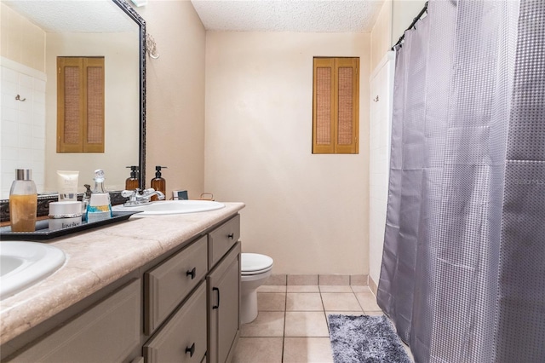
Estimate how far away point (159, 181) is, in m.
1.591
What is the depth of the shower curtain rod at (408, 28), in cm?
158.9
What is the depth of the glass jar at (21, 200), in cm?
69.7
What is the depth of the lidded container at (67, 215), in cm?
75.6
